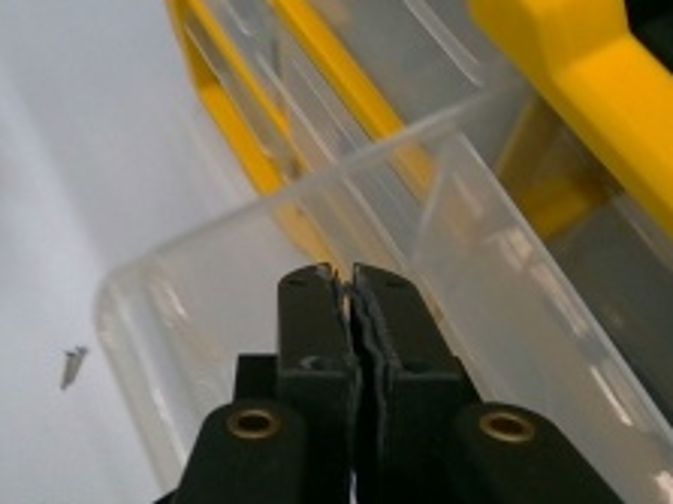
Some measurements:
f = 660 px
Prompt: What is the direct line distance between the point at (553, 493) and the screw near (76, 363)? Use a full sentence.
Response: Measured in 3D, the distance from the point at (553, 493) to the screw near (76, 363) is 15.6 inches.

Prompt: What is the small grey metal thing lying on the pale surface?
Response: It looks like a small screw.

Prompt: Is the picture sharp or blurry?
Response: Somewhat blurry

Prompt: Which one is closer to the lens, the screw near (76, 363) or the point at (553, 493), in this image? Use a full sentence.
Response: Of the screw near (76, 363) and the point at (553, 493), the camera is closer to the point at (553, 493).

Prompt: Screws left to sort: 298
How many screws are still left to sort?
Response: There are 298 screws left to sort.

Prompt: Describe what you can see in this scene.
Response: A black two-fingered gripper is held over a clear plastic drawer that is pulled out from a yellow-framed organizer. Other clear compartments sit in the yellow frame behind it. A small metal screw lies on the pale surface to the left.

